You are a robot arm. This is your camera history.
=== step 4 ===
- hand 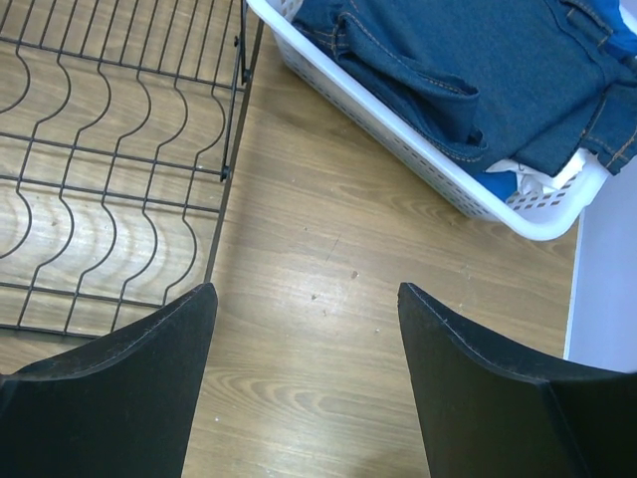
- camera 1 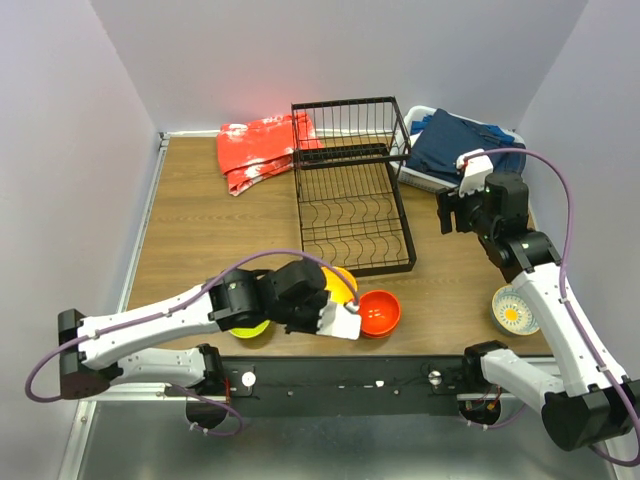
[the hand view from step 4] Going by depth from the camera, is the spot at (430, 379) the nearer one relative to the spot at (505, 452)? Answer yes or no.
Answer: No
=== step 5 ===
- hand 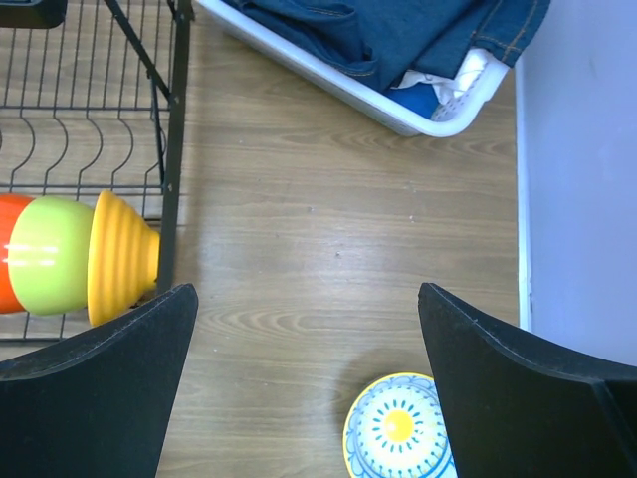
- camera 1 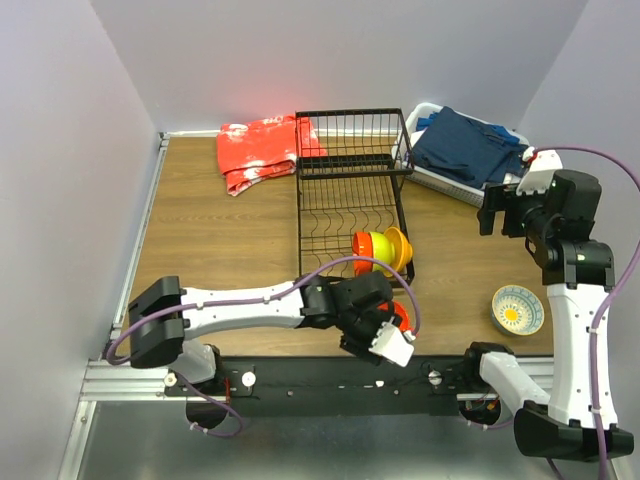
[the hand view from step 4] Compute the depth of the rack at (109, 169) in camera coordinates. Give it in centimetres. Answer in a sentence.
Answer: It's 37 cm away.
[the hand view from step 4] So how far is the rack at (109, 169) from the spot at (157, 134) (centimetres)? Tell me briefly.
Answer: About 6 cm.
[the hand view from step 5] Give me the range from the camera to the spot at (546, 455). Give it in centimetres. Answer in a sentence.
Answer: It's 7 cm away.
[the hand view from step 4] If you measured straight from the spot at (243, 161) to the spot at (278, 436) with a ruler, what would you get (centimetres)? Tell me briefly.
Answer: About 26 cm.
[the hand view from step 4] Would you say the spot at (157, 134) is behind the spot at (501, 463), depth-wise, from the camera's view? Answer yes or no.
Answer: Yes
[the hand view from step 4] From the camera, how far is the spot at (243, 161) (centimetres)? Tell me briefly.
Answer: Depth: 39 cm.
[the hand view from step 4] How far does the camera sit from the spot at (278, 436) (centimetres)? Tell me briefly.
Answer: About 35 cm from the camera.
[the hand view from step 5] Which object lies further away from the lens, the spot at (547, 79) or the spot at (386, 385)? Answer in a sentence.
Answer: I think the spot at (547, 79).
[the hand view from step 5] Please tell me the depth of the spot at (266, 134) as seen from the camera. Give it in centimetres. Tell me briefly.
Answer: Looks like 46 cm.
